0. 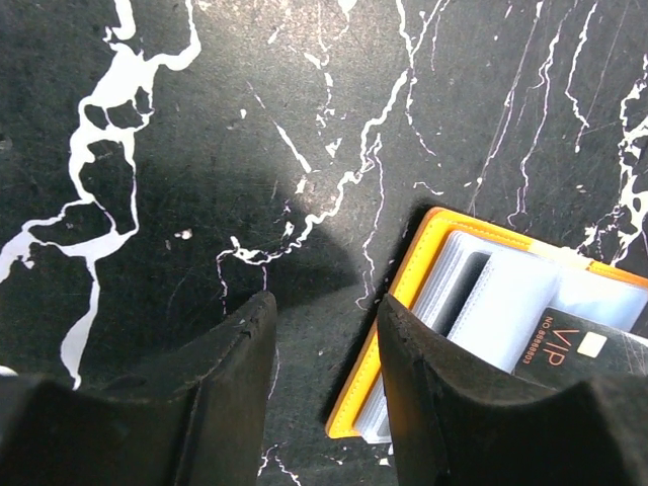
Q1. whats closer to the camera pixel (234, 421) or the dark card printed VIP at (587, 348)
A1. pixel (234, 421)

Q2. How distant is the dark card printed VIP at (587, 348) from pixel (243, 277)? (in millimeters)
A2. around 152mm

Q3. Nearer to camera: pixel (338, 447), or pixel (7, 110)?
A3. pixel (7, 110)

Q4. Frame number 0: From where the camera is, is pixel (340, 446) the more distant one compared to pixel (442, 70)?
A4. yes

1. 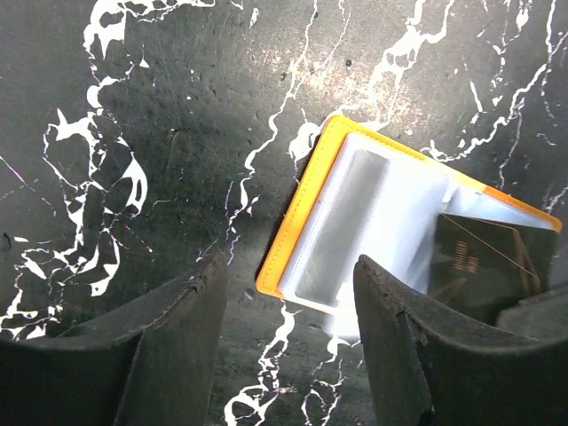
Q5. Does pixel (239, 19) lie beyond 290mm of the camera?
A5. no

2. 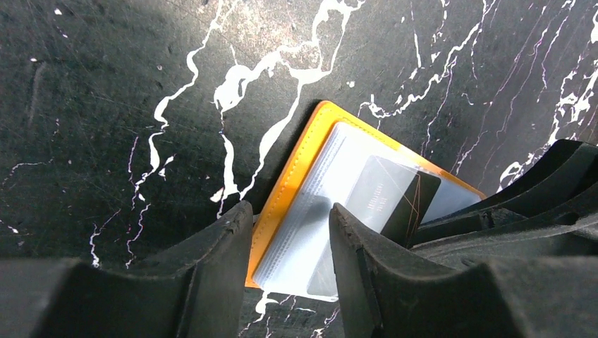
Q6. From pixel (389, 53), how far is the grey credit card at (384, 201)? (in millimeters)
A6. around 77mm

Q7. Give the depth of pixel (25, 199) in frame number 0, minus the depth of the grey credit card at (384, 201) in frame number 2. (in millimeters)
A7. -55mm

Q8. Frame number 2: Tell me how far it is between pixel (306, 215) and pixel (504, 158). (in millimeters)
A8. around 161mm

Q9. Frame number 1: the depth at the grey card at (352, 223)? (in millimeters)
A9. around 215mm

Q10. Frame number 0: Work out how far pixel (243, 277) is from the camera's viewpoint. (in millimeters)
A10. around 144mm

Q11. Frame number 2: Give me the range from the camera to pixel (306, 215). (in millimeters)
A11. around 157mm

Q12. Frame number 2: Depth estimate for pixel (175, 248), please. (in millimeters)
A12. around 88mm

